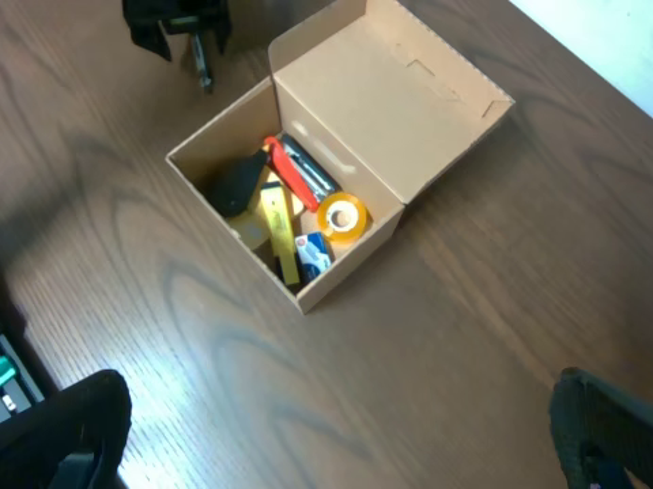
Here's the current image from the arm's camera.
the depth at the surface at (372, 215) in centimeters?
Around 49.2 centimeters.
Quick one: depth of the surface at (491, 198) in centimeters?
Around 51.6 centimeters.
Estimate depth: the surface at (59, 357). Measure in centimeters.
Around 47.1 centimeters.
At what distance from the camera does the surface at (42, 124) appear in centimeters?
Around 54.9 centimeters.
